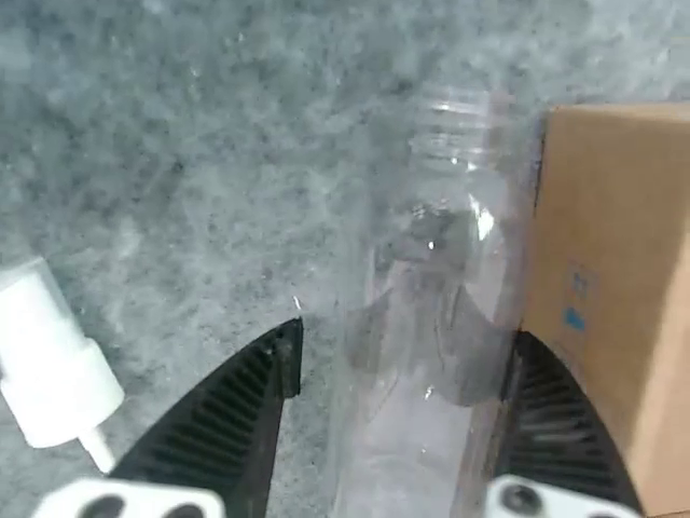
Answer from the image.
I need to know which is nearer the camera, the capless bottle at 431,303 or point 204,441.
Point 204,441
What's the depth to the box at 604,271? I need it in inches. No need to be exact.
5 in
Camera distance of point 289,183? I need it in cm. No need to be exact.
14 cm
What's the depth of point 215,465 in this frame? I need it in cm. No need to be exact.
9 cm
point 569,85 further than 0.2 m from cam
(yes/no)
No
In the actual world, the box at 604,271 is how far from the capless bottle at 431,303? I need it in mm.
43 mm
